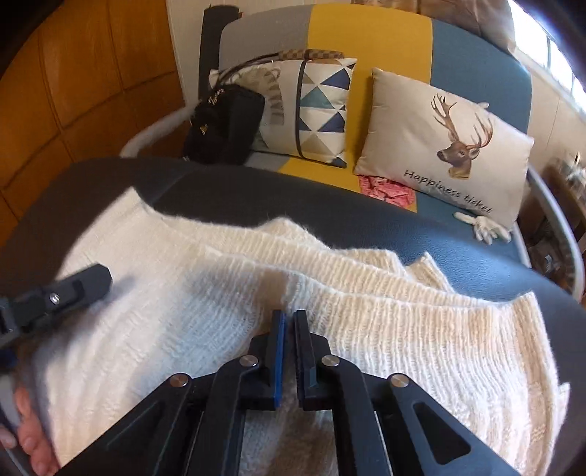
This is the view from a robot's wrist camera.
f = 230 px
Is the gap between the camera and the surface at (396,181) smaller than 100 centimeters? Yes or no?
yes

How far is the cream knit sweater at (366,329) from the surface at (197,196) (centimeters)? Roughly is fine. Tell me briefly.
Going straight from the cream knit sweater at (366,329) to the surface at (197,196) covers 23 centimeters.

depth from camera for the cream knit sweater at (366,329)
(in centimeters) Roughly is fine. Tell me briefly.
The depth of the cream knit sweater at (366,329) is 11 centimeters.

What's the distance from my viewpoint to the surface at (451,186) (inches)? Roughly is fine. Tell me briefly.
The range from the camera to the surface at (451,186) is 17 inches.

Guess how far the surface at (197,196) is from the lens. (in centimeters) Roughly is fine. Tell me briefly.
The surface at (197,196) lies at roughly 24 centimeters from the camera.

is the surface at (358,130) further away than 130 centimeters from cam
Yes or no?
no

